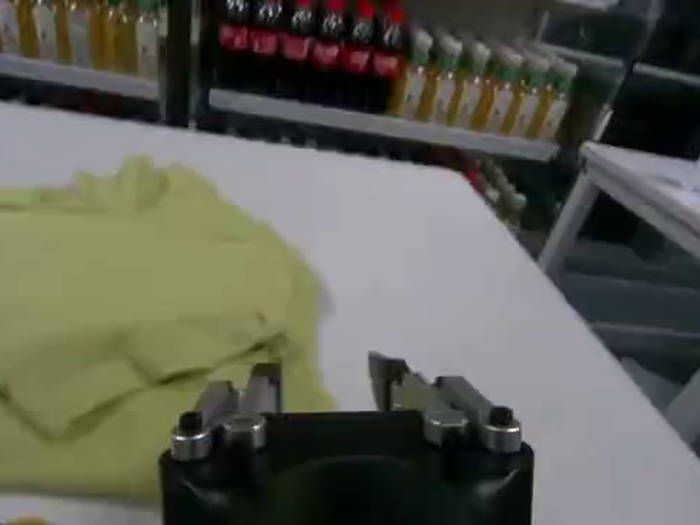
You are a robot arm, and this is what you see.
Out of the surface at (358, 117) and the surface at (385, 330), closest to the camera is the surface at (385, 330).
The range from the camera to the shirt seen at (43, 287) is 32.1cm.
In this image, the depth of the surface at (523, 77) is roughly 118.2cm.
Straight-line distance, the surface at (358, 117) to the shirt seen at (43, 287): 94.0cm.
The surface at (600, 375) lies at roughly 39.1cm from the camera.
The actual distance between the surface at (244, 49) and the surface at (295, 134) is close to 30.3cm.
